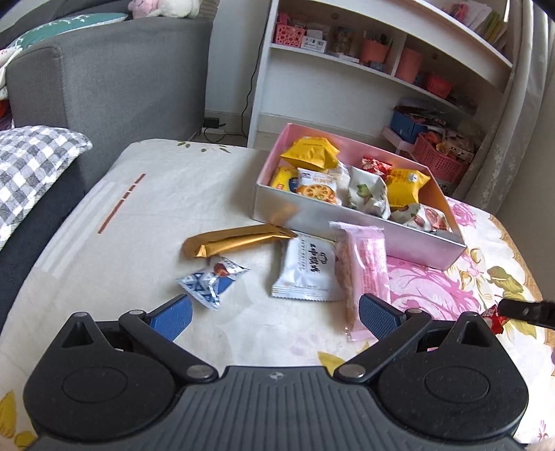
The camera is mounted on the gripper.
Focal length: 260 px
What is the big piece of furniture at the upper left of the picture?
A grey sofa
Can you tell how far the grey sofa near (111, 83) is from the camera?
0.331 m
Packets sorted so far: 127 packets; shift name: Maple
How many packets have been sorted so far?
127 packets
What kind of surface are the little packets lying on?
They are lying on a table with a pale covering that has a floral pattern on part of it.
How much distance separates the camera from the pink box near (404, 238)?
0.240 m
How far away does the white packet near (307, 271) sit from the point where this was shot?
0.216 m
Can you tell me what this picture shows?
A black gripper reaches over a pale table with several wrapped snacks and an open box full of more packets, with a grey sofa and white shelves behind.
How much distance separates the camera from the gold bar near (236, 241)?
0.224 m
